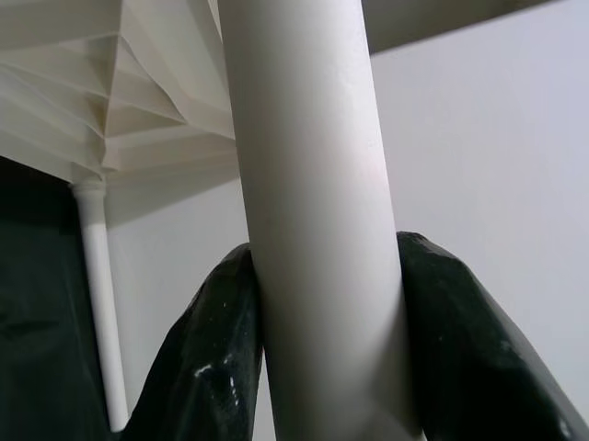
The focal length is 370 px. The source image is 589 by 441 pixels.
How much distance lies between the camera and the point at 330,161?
7.0cm

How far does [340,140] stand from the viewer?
71 millimetres

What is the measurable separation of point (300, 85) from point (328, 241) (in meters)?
0.030

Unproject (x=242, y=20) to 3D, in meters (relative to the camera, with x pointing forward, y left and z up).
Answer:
(0.074, 0.010, 0.039)

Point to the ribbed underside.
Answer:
(139, 84)

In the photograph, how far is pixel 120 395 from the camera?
52.6 cm

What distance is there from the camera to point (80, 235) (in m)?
0.557

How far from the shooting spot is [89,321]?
53.1 centimetres

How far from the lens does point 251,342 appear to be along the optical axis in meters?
0.068

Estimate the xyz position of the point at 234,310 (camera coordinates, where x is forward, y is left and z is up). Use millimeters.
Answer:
(65, 10, -16)

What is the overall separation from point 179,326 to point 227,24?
61 millimetres

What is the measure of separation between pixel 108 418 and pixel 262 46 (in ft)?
1.962

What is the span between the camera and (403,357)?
69mm

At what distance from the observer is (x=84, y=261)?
1.805ft

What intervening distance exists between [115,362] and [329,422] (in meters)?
0.559
